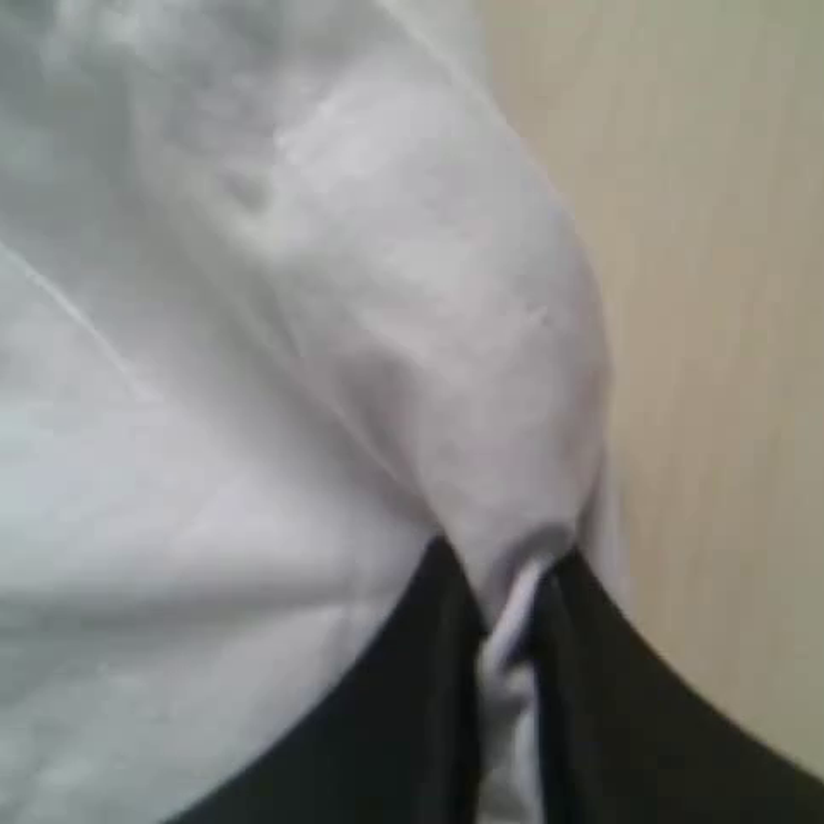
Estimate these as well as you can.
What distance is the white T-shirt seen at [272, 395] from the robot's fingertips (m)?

0.046 m

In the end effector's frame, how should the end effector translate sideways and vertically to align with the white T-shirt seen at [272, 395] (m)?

0.035 m to the left, 0.023 m up

